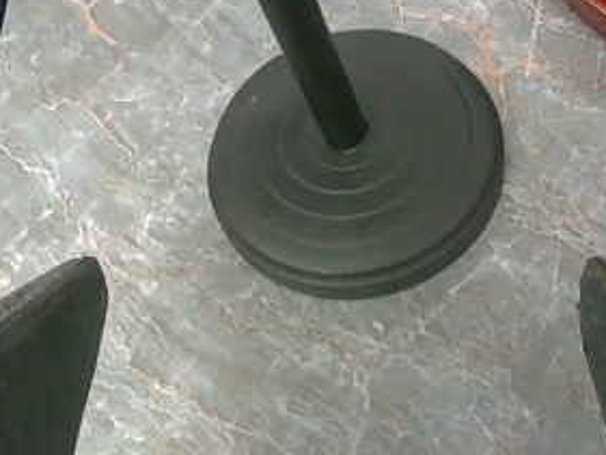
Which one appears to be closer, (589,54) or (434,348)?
(434,348)

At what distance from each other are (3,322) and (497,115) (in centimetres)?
23.4

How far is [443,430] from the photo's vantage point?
0.892 ft

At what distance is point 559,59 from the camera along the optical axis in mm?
326

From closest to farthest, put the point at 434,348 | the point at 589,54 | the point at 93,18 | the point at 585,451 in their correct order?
1. the point at 585,451
2. the point at 434,348
3. the point at 589,54
4. the point at 93,18

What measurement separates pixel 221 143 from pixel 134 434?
109 mm

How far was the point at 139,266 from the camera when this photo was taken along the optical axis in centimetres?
32.3

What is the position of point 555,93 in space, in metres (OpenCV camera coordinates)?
(0.098, -0.052, 0.319)

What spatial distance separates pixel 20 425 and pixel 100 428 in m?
0.188

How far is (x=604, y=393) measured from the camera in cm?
13.8

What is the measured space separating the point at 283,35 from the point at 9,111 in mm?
177

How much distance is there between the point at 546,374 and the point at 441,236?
0.186ft

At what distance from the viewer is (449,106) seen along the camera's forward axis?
0.308 meters

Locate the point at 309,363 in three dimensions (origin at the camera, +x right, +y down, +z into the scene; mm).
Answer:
(3, 46, 292)

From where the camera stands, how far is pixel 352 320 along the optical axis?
29.5 cm

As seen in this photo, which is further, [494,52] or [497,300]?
[494,52]

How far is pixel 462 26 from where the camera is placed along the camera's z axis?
344 mm

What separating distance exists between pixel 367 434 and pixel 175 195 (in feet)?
0.399

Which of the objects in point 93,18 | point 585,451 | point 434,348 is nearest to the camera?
point 585,451

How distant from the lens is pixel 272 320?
0.990 ft

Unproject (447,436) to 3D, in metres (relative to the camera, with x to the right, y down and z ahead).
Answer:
(0.046, 0.066, 0.270)

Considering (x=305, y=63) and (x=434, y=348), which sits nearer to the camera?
(x=305, y=63)

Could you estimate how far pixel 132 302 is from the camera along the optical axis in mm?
317
